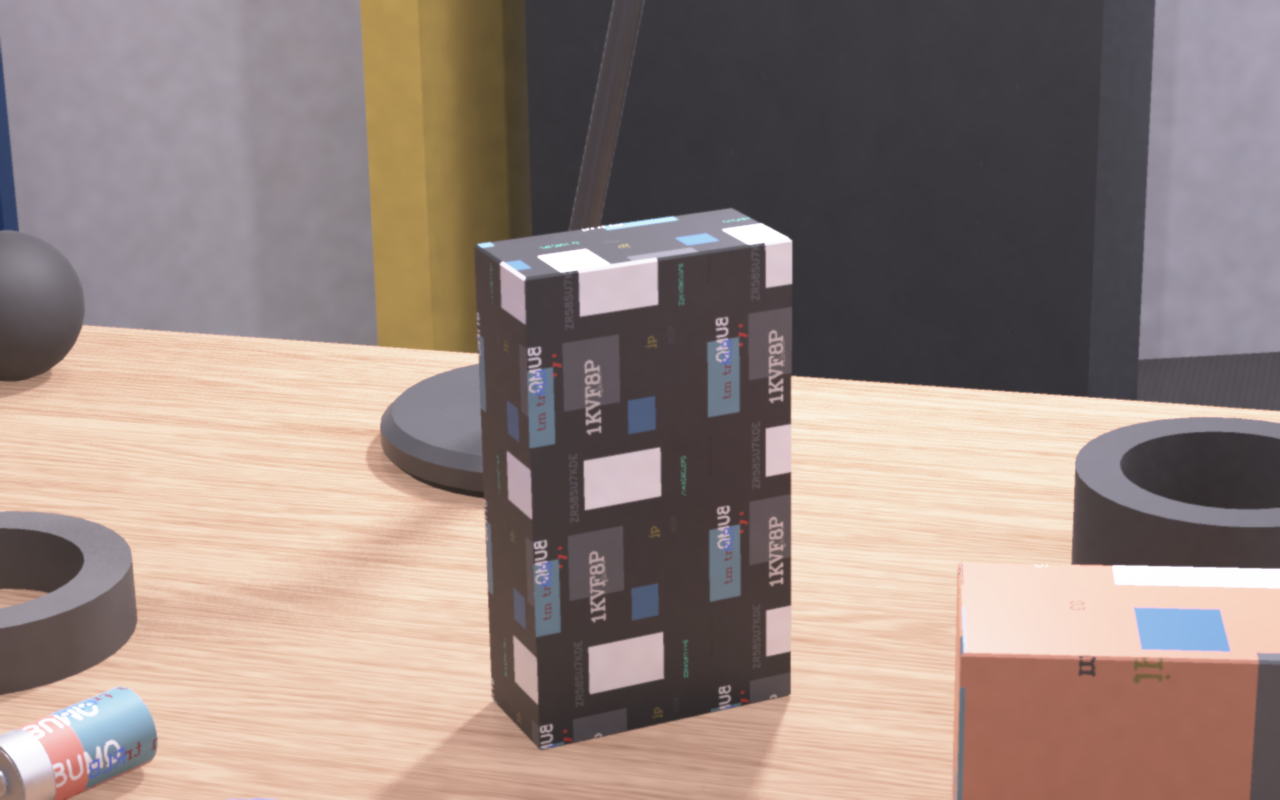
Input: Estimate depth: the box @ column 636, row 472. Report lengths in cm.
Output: ~84.2 cm
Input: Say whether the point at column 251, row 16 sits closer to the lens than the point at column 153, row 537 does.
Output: No
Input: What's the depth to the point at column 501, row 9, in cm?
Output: ~272.4 cm
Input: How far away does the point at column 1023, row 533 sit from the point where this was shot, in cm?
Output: ~102.2 cm
